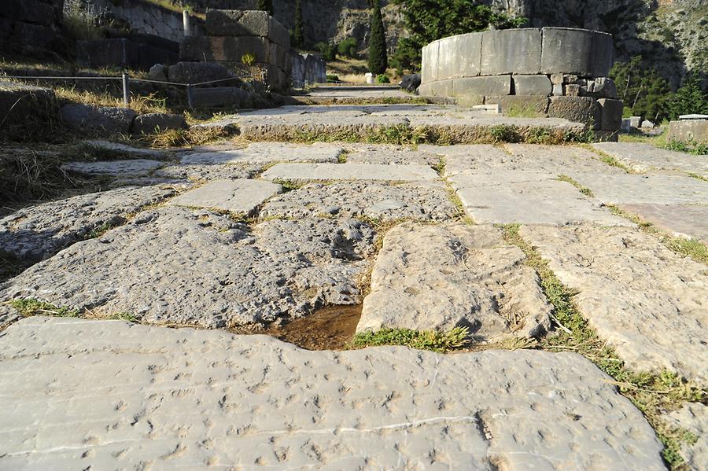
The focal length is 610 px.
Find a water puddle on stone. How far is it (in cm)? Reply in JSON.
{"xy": [317, 328], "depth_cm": 228.3}
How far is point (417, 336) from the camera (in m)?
2.20
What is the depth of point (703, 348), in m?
2.12
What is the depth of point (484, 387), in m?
2.04
